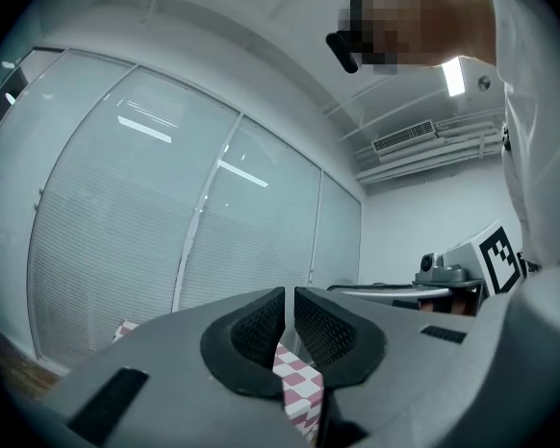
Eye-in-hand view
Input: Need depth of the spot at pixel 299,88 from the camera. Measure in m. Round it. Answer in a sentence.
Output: The distance between the lens and the spot at pixel 299,88 is 1.59 metres.
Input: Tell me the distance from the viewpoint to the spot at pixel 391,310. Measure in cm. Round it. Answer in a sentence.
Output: The distance between the lens and the spot at pixel 391,310 is 6 centimetres.
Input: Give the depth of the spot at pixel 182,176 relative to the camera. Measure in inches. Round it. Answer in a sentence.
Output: The distance from the camera to the spot at pixel 182,176 is 31 inches.
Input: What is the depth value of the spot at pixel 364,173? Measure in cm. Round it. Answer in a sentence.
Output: From the viewpoint of this photo, the spot at pixel 364,173 is 206 centimetres away.
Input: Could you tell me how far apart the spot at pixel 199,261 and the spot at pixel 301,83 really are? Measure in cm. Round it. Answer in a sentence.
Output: A string stretched from the spot at pixel 199,261 to the spot at pixel 301,83 would measure 246 centimetres.
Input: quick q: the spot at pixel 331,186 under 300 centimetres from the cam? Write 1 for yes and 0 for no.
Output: 1
